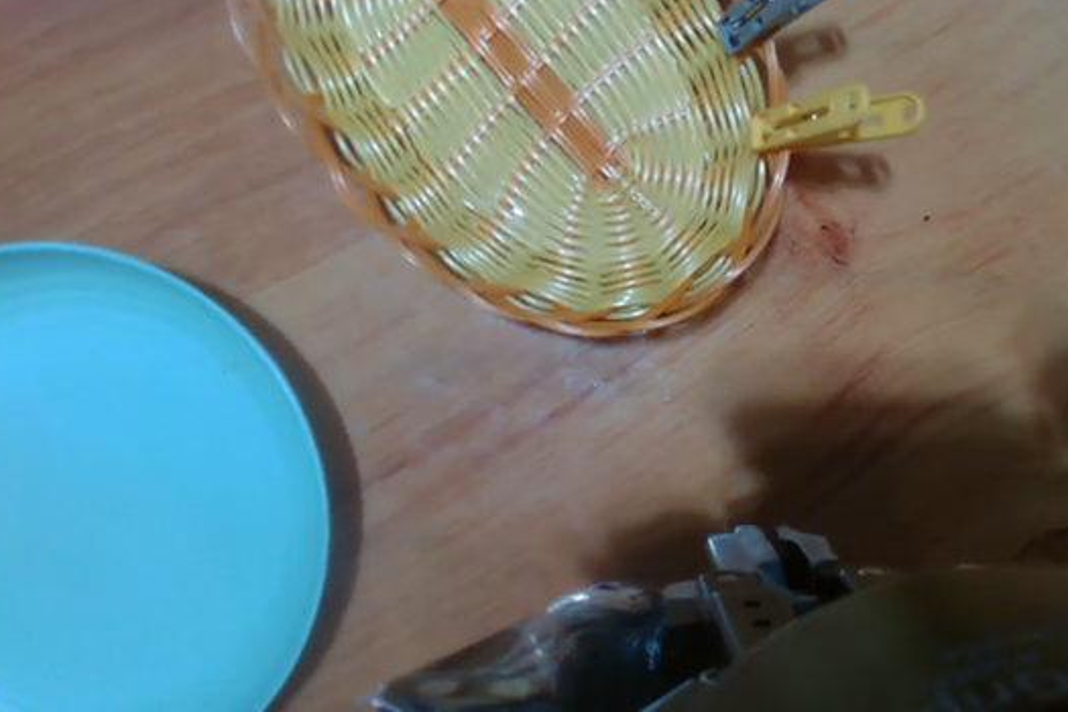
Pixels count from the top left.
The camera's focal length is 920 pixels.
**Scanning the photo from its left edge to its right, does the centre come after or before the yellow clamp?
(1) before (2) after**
1

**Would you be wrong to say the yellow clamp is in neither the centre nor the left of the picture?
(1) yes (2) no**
2

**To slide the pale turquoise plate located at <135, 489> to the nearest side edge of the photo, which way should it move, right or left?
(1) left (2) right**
1

